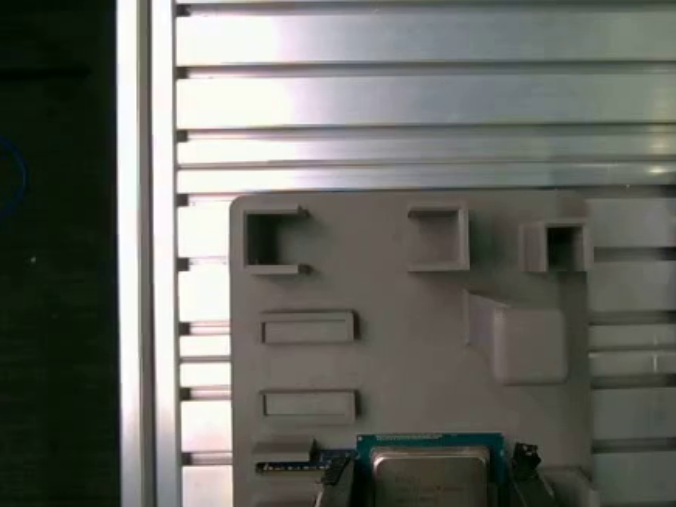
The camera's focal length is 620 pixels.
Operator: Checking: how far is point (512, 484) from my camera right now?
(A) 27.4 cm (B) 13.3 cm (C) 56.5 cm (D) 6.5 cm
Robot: (B)
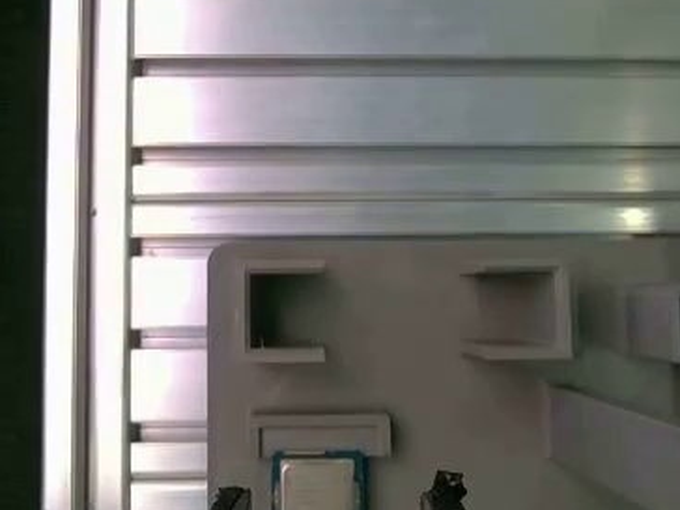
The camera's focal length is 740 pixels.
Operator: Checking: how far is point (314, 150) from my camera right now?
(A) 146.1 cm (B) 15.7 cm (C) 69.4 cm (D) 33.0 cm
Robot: (D)
